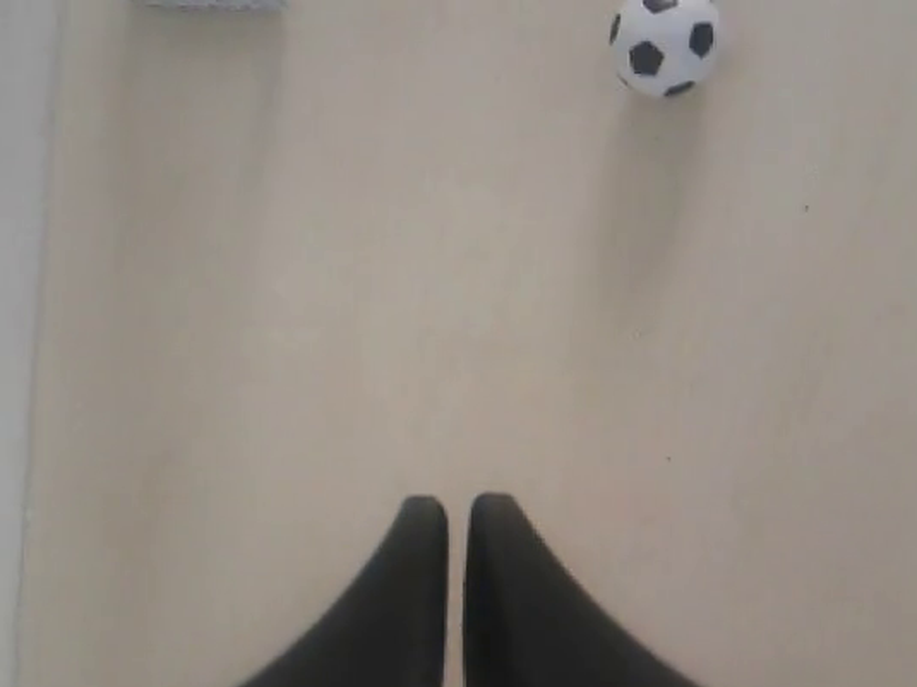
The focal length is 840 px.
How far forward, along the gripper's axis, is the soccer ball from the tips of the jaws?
~17.7 cm

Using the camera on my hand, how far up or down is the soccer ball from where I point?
Up 7.5 cm

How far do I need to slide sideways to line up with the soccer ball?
Right 6.1 cm

